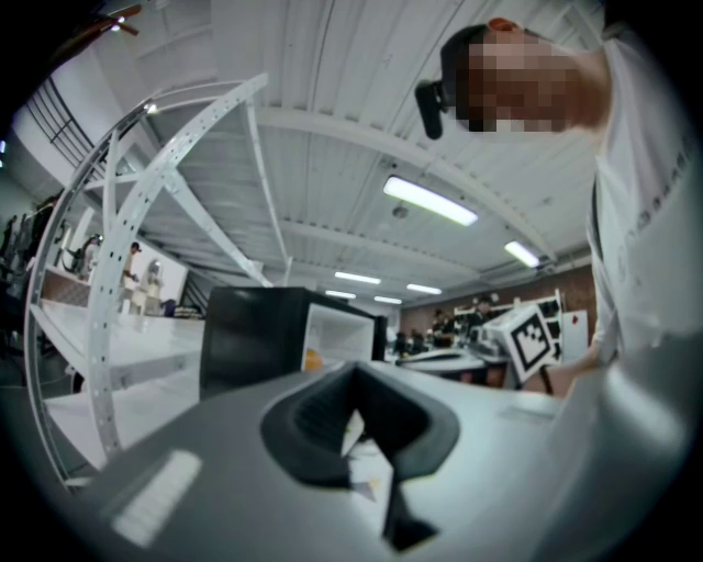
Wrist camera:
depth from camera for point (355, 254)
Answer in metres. about 3.88 m
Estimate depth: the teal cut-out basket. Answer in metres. not in this picture
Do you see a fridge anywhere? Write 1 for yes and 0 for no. 1
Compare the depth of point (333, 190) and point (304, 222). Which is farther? point (304, 222)
